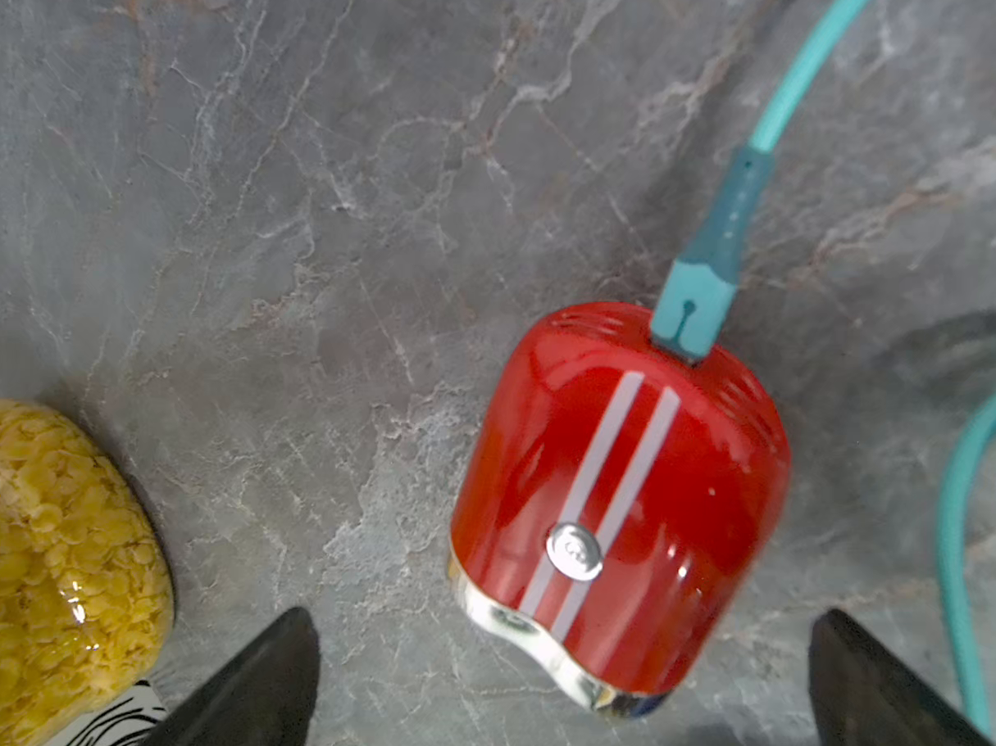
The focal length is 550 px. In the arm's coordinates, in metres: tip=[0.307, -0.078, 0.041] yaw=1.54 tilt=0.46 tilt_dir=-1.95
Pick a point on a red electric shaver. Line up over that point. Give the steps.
Red electric shaver: at (614, 509)
Going straight down, the gripper lands at: (572, 615)
Error right in the picture ~ 0.006 m
Error up in the picture ~ 0.021 m
Picture right, in the arm's axes = (cos(yaw), sin(yaw)) = (cos(1.54), sin(1.54)) = (0.031, 1.000)
Picture up, in the arm's axes = (-sin(yaw), cos(yaw)) = (-1.000, 0.031)
Move = error right * picture right + error up * picture up = 0.006 * (0.031, 1.000) + 0.021 * (-1.000, 0.031) = (-0.021, 0.007) m
New position = tip + move = (0.307, -0.078) + (-0.021, 0.007) = (0.286, -0.071) m
Length of the move = sqrt((-0.021)**2 + 0.007**2) = 0.022 m
Lined up before the move (within 0.02 m)? 0.022 >= 0.02, so no
